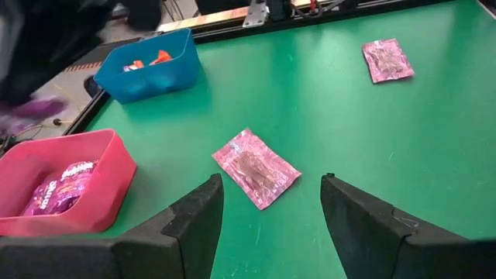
Along the image's horizontal, which way should someone push the pale pink packet at 260,171 to move it toward the pink candy packet at 390,67, right or left? Right
If the magenta packet at 57,194 slid a bit leftward in the camera's view, would the room between it and the gripper become larger or smaller? Larger
For an arm entering from the left edge of the camera's view, which of the magenta packet at 57,194 or the pale pink packet at 260,171 is first in line? The magenta packet
If a gradient fades the image to black at its top edge, which of the magenta packet at 57,194 or the pink candy packet at 390,67 would be dimmed more? The pink candy packet
